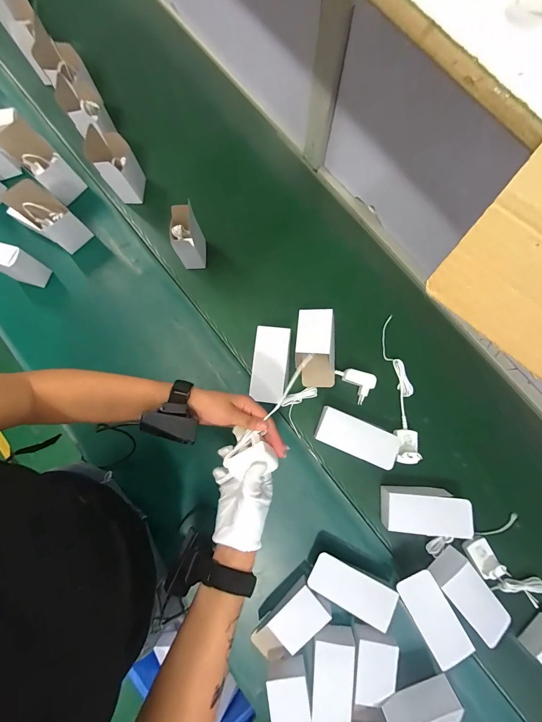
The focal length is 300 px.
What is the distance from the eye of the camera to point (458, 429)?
0.58m

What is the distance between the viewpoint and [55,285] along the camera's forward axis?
25.70 inches

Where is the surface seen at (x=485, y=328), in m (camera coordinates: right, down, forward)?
(0.118, -0.018, 0.166)

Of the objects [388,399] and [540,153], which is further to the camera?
[388,399]

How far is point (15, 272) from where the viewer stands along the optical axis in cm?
60.9

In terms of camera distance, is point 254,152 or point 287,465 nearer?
point 287,465

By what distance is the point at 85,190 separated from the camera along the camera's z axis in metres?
0.67

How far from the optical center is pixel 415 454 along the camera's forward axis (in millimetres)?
535

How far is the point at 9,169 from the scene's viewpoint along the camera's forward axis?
65.2 cm

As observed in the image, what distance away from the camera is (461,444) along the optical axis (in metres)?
0.58

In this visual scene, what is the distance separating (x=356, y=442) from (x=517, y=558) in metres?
0.36

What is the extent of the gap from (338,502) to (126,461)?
1.340ft

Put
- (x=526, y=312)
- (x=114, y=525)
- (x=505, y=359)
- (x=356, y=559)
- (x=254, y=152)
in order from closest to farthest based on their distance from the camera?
1. (x=526, y=312)
2. (x=114, y=525)
3. (x=356, y=559)
4. (x=505, y=359)
5. (x=254, y=152)

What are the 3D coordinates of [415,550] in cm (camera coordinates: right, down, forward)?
(26.4, 34.6, 54.8)

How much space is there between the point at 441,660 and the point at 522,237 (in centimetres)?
67.0

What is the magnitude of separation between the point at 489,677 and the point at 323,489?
16.20 inches

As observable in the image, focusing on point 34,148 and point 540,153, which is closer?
point 540,153

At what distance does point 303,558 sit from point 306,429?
0.23 m

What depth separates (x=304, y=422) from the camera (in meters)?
0.59

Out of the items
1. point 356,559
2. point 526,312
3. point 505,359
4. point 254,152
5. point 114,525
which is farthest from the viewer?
point 254,152

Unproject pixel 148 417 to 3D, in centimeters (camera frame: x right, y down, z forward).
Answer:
(-15.0, 6.9, 36.6)

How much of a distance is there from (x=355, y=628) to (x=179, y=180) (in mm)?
1165

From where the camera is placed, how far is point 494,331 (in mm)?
165
